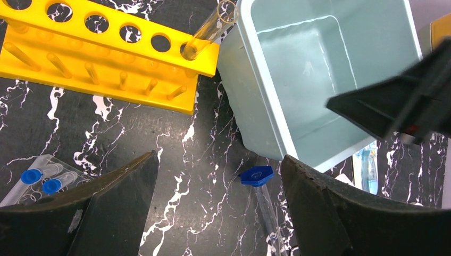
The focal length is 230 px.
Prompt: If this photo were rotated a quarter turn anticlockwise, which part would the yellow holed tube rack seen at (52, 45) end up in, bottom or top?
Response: bottom

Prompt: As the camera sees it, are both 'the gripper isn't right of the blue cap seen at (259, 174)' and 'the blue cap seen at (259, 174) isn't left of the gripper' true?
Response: yes

